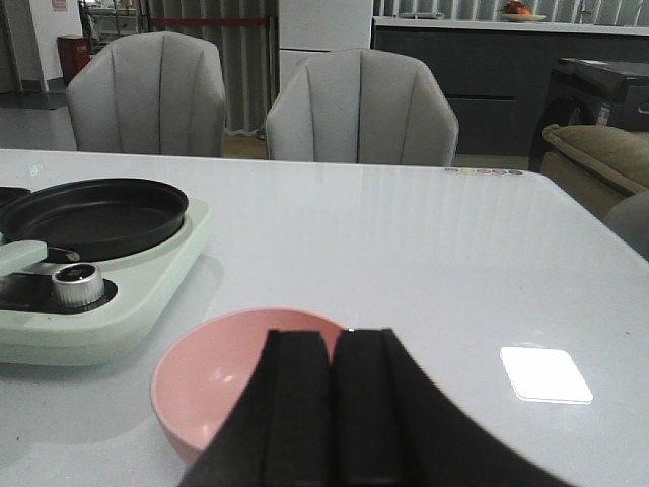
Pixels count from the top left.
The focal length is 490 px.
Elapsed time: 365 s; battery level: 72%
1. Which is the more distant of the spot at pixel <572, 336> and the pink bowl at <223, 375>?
the spot at pixel <572, 336>
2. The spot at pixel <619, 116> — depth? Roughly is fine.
~171 centimeters
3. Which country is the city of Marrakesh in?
Morocco
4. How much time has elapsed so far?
365 s
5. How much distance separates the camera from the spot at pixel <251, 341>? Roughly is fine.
~36 centimeters
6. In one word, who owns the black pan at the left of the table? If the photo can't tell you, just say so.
Unknown
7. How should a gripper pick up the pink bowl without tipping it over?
Grip it gently by the rim and lift it slowly while keeping it level.
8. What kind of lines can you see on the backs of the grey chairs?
Vertical seams
